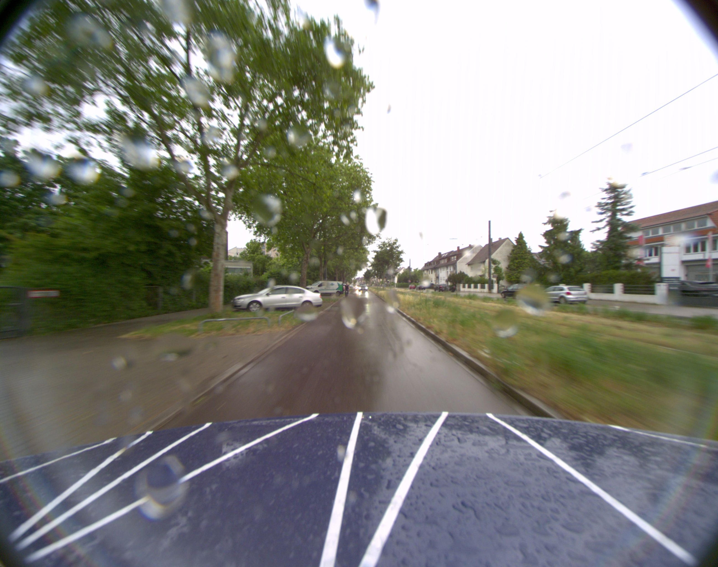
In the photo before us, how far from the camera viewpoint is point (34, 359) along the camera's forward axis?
5.37m

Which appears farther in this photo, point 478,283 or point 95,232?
point 478,283

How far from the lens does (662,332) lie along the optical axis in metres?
8.49

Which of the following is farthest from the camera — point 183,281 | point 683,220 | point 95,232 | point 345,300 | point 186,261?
point 683,220

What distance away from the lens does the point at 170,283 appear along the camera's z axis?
11.8 meters

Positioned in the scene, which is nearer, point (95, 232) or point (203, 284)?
point (95, 232)

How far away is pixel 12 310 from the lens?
21.5ft

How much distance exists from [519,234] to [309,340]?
179ft

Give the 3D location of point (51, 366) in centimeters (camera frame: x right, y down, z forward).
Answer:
(-605, 157, 494)

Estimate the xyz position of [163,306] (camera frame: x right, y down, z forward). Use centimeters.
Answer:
(-895, 92, 1144)

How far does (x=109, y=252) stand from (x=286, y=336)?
7163 millimetres

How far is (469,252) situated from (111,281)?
68.0 metres

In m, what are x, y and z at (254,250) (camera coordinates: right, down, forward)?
(-16.38, -5.56, 38.93)

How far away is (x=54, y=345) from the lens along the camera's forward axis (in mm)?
6411

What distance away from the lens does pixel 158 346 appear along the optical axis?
6.60 m

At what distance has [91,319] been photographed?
27.6 feet

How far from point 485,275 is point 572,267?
2604 cm

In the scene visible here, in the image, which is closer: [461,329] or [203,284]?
[461,329]

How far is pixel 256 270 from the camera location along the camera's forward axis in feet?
127

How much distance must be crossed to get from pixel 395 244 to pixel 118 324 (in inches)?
831

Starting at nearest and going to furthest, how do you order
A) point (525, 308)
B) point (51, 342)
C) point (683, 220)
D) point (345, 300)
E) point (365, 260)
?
point (51, 342), point (525, 308), point (345, 300), point (683, 220), point (365, 260)

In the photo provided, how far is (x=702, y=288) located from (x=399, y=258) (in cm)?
1984

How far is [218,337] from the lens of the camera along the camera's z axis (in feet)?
24.4
